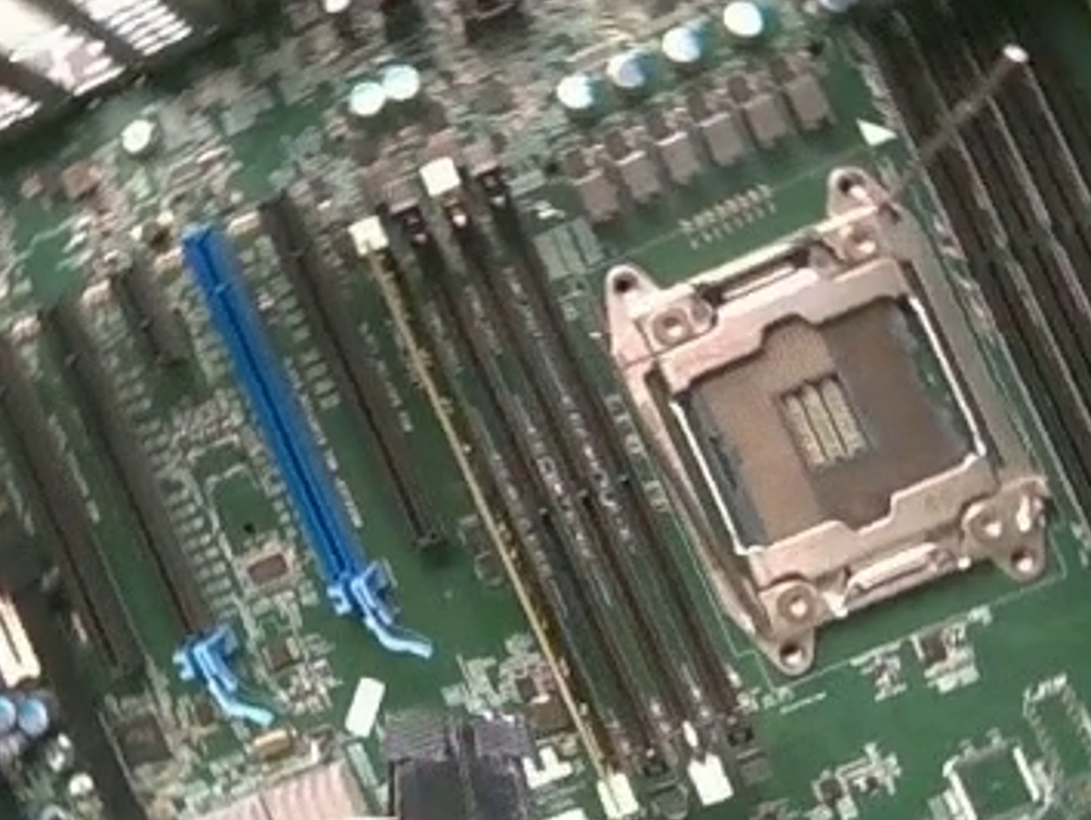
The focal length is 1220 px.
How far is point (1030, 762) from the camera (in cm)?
27.6
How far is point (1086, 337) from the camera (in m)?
0.270
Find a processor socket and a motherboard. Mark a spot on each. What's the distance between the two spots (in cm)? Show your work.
Processor socket: at (821, 408), depth ≈ 28.0 cm
Motherboard: at (657, 334), depth ≈ 27.9 cm
Difference in the image plane ≈ 4.2 cm
Depth difference = 28.0 − 27.9 = 0.1 cm
Total distance = √(difference in the image plane² + depth difference²) = √(4.2² + 0.1²) = 4.2 cm
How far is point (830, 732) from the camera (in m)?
0.281
